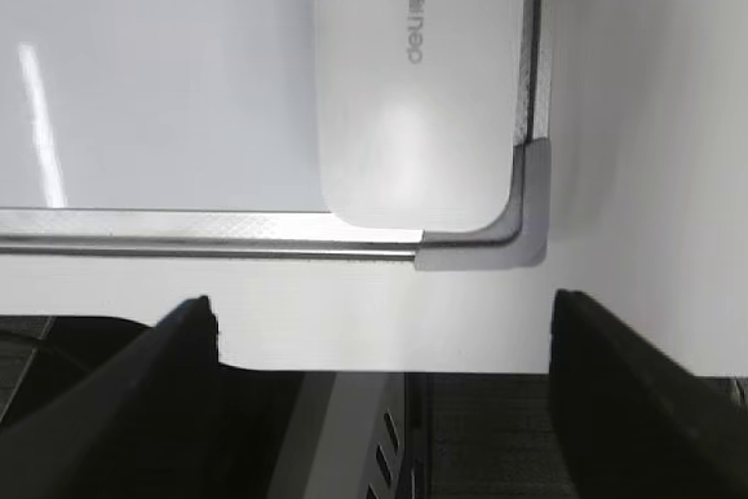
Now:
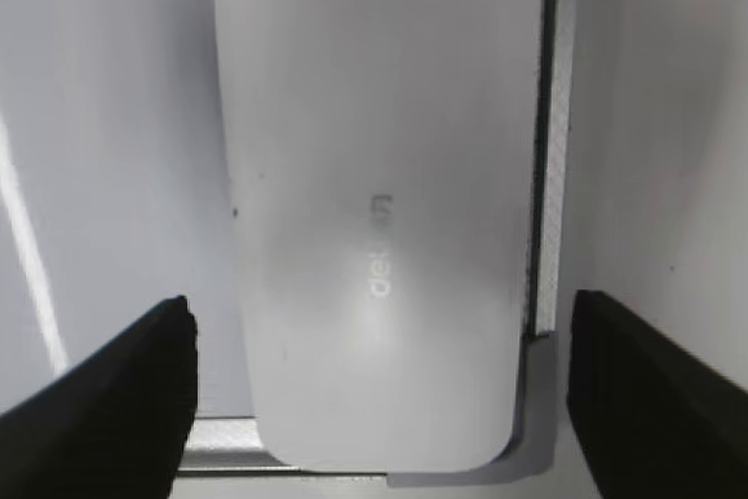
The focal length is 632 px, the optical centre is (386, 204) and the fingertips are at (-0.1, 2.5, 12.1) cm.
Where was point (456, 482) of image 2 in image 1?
[466, 260]
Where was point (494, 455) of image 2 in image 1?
[495, 217]
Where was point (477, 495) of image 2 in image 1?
[484, 282]
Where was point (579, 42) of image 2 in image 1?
out of view
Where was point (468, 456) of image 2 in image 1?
[474, 209]
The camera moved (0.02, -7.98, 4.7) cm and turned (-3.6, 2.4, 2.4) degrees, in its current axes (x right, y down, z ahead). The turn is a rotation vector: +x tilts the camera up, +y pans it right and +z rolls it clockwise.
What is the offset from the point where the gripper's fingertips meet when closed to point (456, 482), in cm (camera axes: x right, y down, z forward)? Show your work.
Match in image 1: (466, 260)
Lens distortion: small
With the camera's turn undone = (466, 260) rotated by (3.6, -2.4, -2.4) degrees = (440, 217)
Disparity in y = 217 - 482 = -265 px
Pixels from centre = 217 - 204 = 13 px
Depth = (focal length * move down - pixels from centre * move ahead) / disparity = (632 * (-7.98) - 13 * 4.7) / (-265) = (-5043.36 - 61.1) / (-265) = -5104.46 / (-265) = 19.3 cm
Right of the camera = (x - centre x) * depth / focal length = (456 - 386) * 19.3 / 632 = 2.1 cm
Down from the camera = (y - centre y) * depth / focal length = (482 - 204) * 19.3 / 632 = 8.5 cm
Offset = (right, down, depth) - fingertips = (2.1, 8.5, 19.3) - (-0.1, 2.5, 12.1) = (2.2, 6.0, 7.2) cm
If I closed now, would that point be between the fingertips? no
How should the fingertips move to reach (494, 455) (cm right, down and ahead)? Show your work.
Match in image 1: (495, 217)
Lens distortion: small
With the camera's turn undone = (495, 217) rotated by (3.6, -2.4, -2.4) degrees = (468, 173)
Disparity in y = 173 - 455 = -282 px
Pixels from centre = 173 - 204 = -31 px
Depth = (focal length * move down - pixels from centre * move ahead) / disparity = (632 * (-7.98) - (-31) * 4.7) / (-282) = (-5043.36 - (-145.7)) / (-282) = -4897.66 / (-282) = 17.4 cm
Right of the camera = (x - centre x) * depth / focal length = (494 - 386) * 17.4 / 632 = 3.0 cm
Down from the camera = (y - centre y) * depth / focal length = (455 - 204) * 17.4 / 632 = 6.9 cm
Offset = (right, down, depth) - fingertips = (3.0, 6.9, 17.4) - (-0.1, 2.5, 12.1) = (3.1, 4.4, 5.3) cm
If I closed now, would that point be between the fingertips? no
